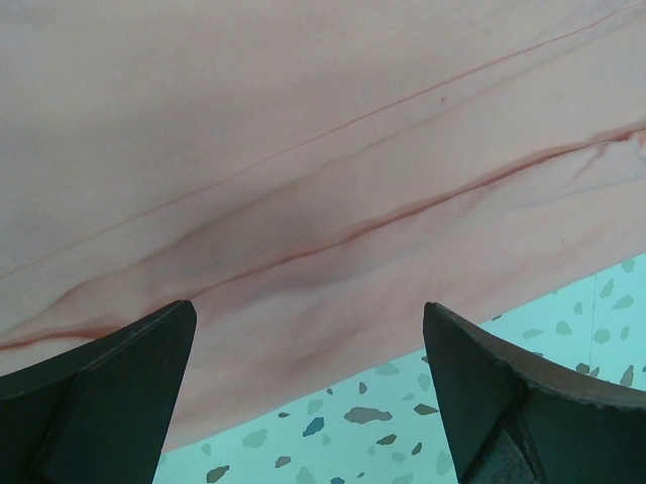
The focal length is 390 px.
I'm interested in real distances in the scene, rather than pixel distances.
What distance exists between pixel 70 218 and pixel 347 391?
17.0 centimetres

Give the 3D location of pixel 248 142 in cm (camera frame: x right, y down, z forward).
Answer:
(-3.7, -4.6, 17.8)

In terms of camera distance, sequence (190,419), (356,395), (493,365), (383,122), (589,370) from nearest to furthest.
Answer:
(493,365), (383,122), (190,419), (356,395), (589,370)

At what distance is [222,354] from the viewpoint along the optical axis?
0.205 meters

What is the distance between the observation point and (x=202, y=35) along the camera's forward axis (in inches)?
6.33

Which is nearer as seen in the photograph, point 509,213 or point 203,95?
point 203,95

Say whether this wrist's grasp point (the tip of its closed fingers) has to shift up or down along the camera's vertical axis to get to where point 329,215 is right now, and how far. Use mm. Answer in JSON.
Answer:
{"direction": "up", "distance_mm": 39}

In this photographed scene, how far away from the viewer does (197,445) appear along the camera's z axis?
218 millimetres

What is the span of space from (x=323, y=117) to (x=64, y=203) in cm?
11.9

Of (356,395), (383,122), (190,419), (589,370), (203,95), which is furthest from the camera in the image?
(589,370)

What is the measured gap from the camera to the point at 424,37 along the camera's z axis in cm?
18.1

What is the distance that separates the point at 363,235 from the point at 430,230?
3.7cm

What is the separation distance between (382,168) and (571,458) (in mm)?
153

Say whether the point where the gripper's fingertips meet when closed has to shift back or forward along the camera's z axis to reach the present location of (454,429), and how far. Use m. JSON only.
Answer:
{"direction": "back", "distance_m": 0.034}

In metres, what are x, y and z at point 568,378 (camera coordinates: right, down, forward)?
(0.049, 0.027, 0.079)

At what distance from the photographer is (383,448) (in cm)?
25.1

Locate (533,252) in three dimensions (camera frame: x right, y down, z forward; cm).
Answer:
(11.9, 0.4, 22.8)

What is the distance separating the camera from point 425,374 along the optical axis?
242 millimetres

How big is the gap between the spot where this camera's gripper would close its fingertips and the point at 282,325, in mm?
65

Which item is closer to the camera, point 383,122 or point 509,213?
point 383,122

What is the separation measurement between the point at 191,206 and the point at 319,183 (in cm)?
6.1

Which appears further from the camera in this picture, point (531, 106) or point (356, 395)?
point (356, 395)

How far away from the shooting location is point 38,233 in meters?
0.168

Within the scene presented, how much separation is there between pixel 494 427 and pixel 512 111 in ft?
0.546

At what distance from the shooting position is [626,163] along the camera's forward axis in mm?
222

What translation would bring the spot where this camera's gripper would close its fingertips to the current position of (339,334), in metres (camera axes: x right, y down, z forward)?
(0.014, 0.025, 0.070)

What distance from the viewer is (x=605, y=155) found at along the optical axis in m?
0.216
